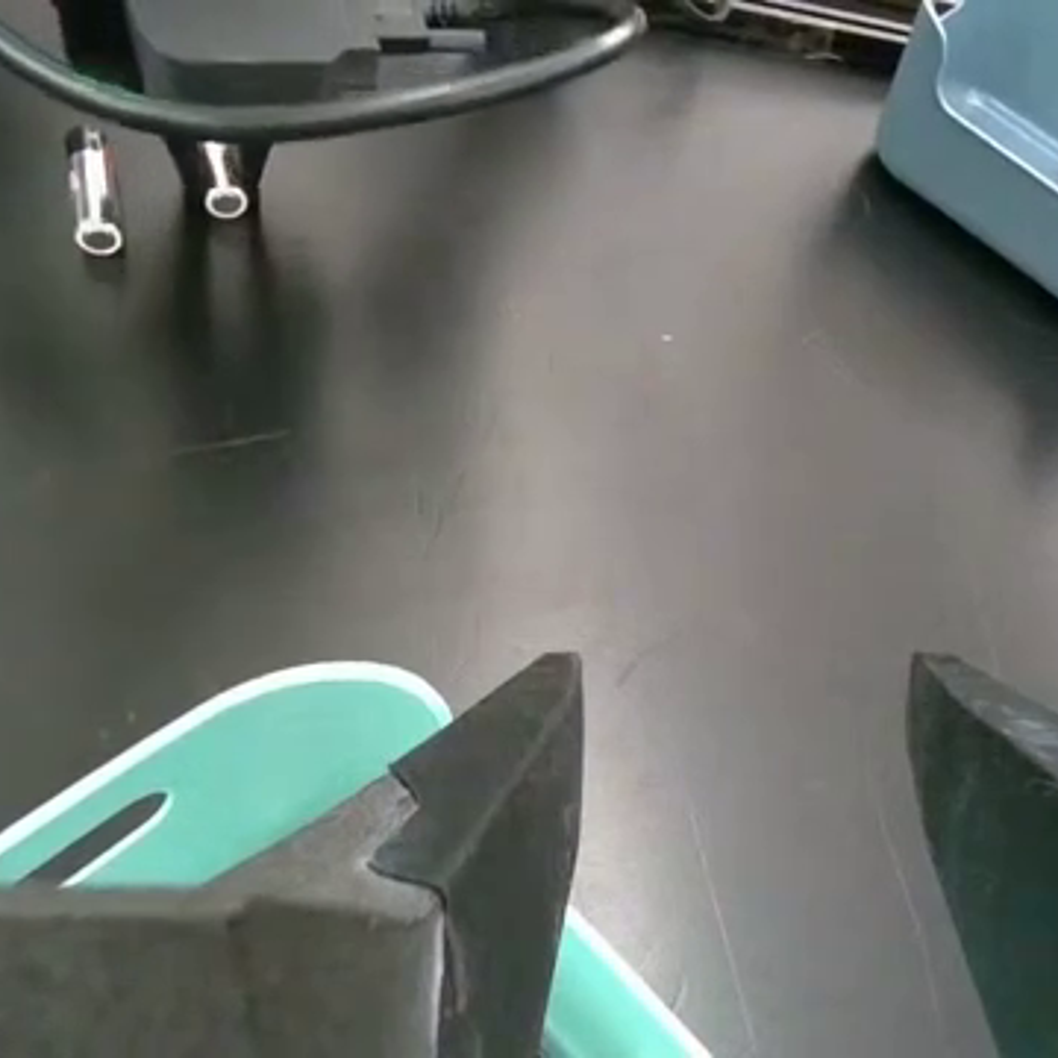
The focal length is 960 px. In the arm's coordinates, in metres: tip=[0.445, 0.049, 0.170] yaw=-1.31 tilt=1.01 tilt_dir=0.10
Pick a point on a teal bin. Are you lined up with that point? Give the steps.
Teal bin: pixel (289, 745)
Where the gripper would land, going straight down: (514, 996)
Offset right in the image ≈ -0.061 m
Offset up in the image ≈ 0.034 m
Image right, in the arm's axes = (cos(yaw), sin(yaw)) = (cos(-1.31), sin(-1.31)) = (0.258, -0.966)
Image up, in the arm's axes = (-sin(yaw), cos(yaw)) = (0.966, 0.258)
Move = offset right × image right + offset up × image up = -0.061 × (0.258, -0.966) + 0.034 × (0.966, 0.258) = (0.017, 0.068) m
New position = tip + move = (0.445, 0.049) + (0.017, 0.068) = (0.462, 0.117) m
Distance to move = √(0.017² + 0.068²) = 0.070 m
Lined up (within 0.02 m)? 0.070 ≥ 0.02, so no
